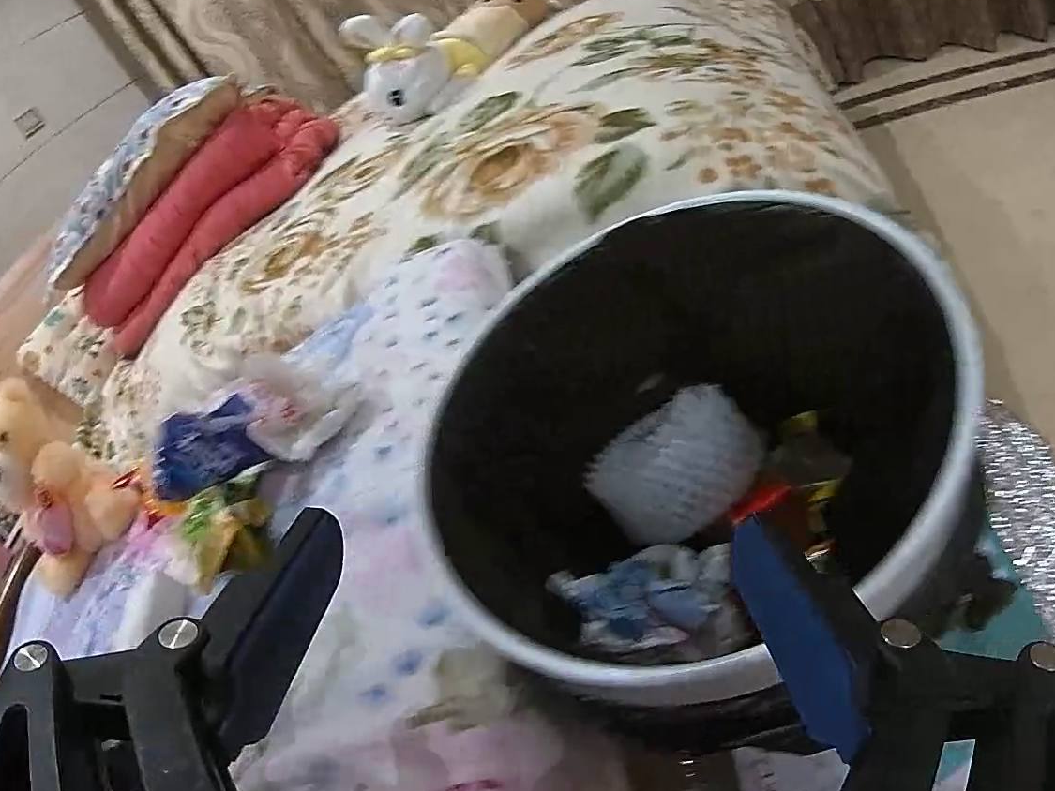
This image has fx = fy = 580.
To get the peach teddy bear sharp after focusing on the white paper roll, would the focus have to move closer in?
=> no
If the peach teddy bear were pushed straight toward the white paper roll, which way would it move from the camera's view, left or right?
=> right
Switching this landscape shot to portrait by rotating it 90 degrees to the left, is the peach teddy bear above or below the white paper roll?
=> below
